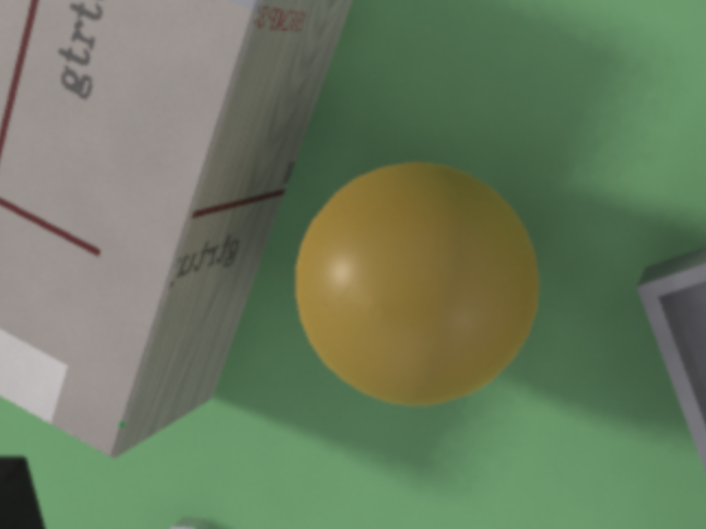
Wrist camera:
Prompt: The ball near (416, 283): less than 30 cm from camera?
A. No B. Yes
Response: B

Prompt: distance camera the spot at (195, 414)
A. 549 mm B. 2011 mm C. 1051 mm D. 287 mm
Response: D

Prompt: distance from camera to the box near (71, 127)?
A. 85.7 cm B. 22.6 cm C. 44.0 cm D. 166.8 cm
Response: B

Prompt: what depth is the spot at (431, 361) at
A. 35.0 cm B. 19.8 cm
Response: B

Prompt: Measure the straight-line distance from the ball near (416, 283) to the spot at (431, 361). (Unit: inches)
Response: 0.7 in

